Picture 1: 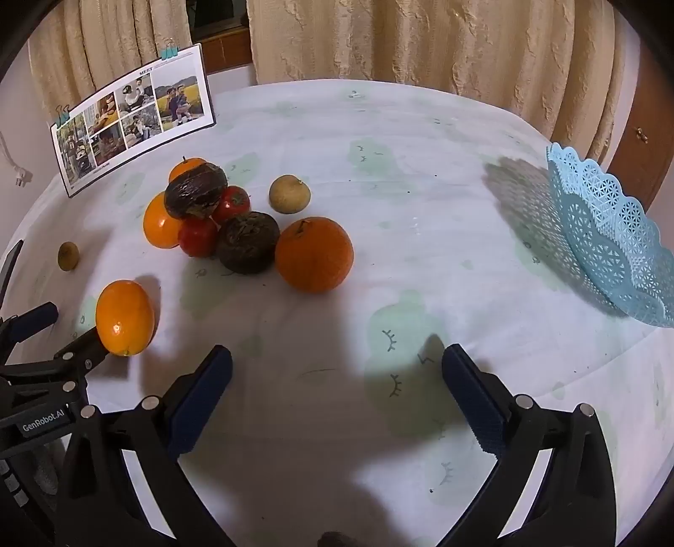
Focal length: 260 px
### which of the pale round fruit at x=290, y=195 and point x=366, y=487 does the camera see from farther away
pale round fruit at x=290, y=195

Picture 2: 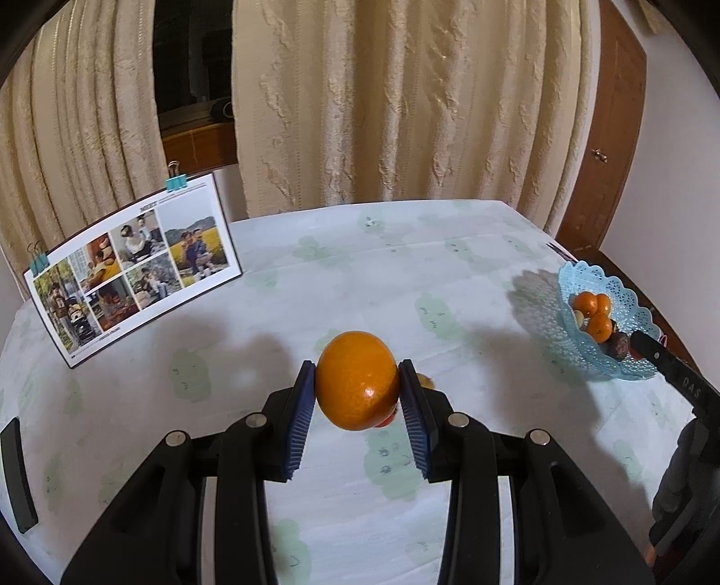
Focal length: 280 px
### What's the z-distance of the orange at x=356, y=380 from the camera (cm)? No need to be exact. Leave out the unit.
10

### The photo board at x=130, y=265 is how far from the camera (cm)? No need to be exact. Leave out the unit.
25

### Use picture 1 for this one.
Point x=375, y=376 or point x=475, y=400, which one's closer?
point x=475, y=400

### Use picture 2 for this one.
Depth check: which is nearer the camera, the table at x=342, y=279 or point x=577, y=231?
table at x=342, y=279

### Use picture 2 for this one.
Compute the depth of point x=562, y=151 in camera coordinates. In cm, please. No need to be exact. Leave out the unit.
71

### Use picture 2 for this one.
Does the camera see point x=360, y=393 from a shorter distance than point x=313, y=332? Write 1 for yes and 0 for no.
1

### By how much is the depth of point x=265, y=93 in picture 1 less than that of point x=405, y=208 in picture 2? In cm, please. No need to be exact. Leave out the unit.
14

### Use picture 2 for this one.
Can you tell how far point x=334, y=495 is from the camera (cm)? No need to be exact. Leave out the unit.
17

